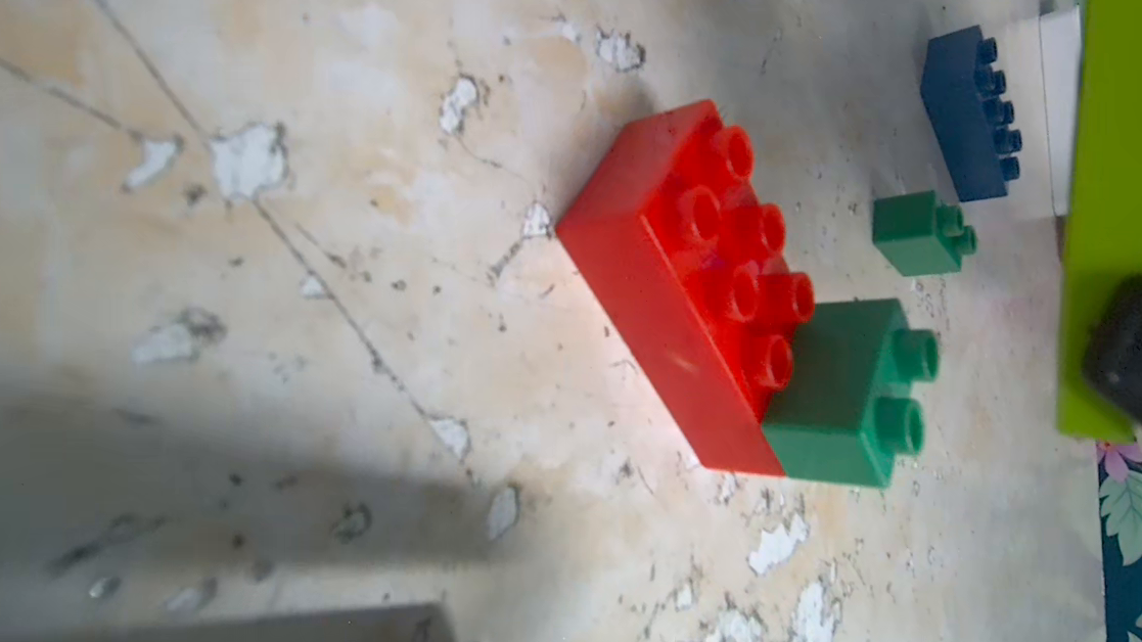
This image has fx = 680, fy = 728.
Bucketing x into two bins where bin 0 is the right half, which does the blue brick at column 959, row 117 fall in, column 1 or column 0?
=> Column 0.
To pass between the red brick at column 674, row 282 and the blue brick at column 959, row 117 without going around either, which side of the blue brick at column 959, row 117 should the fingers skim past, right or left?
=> Left.
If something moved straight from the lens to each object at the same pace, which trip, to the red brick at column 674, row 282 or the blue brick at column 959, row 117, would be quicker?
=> The red brick.
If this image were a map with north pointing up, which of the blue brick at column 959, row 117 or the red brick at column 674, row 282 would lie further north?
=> The blue brick.
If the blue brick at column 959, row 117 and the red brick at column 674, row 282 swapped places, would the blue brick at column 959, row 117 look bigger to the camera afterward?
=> Yes.
